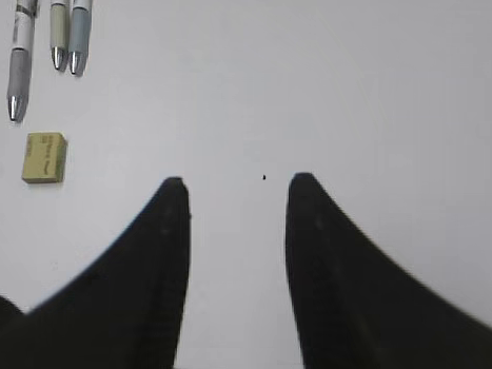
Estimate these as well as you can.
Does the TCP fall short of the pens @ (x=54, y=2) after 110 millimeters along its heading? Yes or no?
yes
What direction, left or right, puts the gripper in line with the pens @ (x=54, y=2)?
Left, no doubt.
